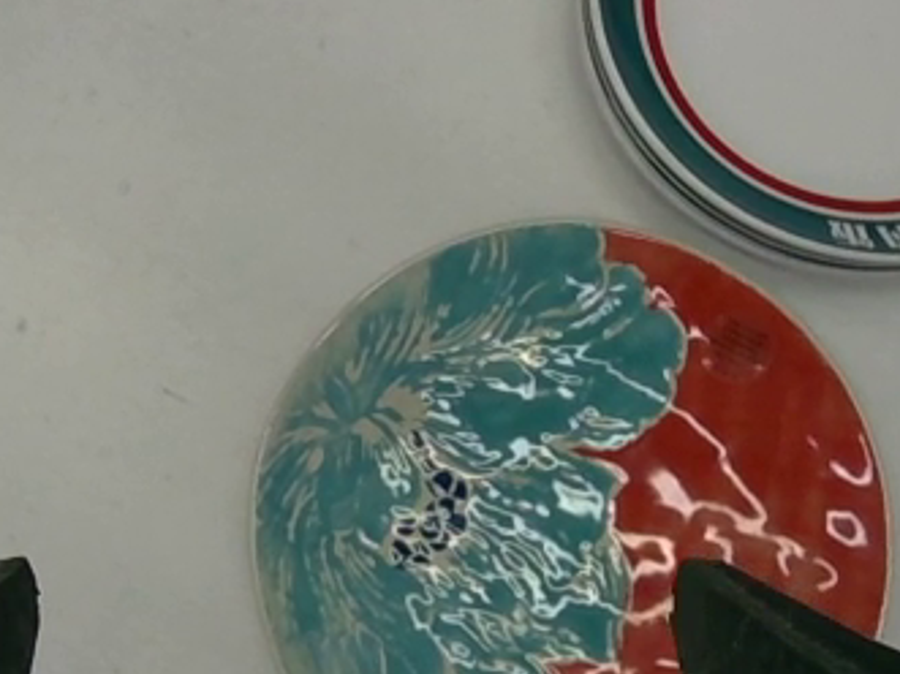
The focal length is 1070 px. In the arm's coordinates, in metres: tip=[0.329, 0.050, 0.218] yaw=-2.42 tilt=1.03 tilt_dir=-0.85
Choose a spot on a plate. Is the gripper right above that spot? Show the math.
Plate: pixel (558, 411)
Spot straight below the gripper: (352, 612)
Error right in the image ≈ 0.072 m
Error up in the image ≈ 0.068 m
Image right, in the arm's axes = (cos(yaw), sin(yaw)) = (cos(-2.42), sin(-2.42)) = (-0.751, -0.661)
Image up, in the arm's axes = (-sin(yaw), cos(yaw)) = (0.661, -0.751)
Move = error right · image right + error up · image up = 0.072 · (-0.751, -0.661) + 0.068 · (0.661, -0.751) = (-0.009, -0.099) m
Target = tip + move = (0.329, 0.050) + (-0.009, -0.099) = (0.320, -0.049) m
Length of the move = √((-0.009)² + (-0.099)²) = 0.099 m
Lined up (within 0.02 m)? 0.099 ≥ 0.02, so no
